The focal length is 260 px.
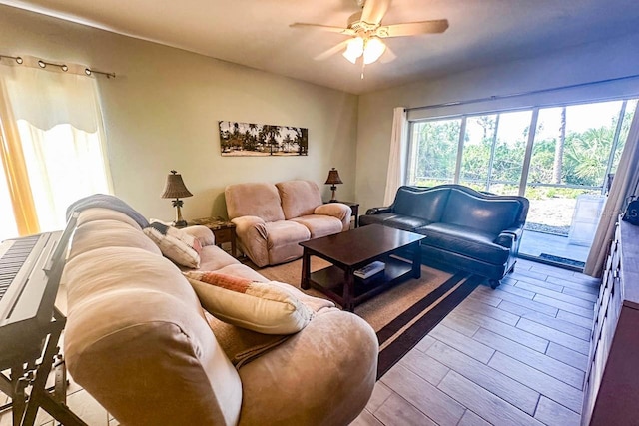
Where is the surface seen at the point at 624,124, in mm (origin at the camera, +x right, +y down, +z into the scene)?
(3153, -919, 2705)

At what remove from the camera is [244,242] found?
9.89 ft

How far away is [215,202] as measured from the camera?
345cm

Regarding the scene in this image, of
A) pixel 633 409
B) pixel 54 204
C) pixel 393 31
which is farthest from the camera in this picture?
pixel 54 204

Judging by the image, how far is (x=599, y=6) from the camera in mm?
1991

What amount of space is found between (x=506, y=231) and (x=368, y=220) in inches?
61.8

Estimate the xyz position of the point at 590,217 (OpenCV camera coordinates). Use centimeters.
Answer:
(335, 6, 323)

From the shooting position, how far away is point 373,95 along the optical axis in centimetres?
462

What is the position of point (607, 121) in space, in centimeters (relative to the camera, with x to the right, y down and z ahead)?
(309, -99, 281)

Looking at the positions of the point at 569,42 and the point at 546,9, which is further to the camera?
the point at 569,42

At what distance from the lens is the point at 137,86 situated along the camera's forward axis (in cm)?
271

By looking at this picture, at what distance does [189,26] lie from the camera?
7.81 feet

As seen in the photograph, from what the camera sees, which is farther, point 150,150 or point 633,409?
point 150,150

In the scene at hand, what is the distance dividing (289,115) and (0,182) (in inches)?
121

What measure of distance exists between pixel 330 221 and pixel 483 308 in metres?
1.93

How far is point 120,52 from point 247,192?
1.86 m

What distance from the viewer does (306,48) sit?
281 centimetres

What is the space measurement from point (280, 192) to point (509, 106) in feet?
10.3

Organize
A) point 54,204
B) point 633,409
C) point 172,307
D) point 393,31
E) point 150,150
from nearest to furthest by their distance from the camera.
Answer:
point 172,307 → point 633,409 → point 393,31 → point 54,204 → point 150,150

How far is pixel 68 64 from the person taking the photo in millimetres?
2299

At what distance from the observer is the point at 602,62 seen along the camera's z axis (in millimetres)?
2625

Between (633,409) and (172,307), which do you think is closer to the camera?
(172,307)

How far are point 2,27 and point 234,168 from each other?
7.14ft
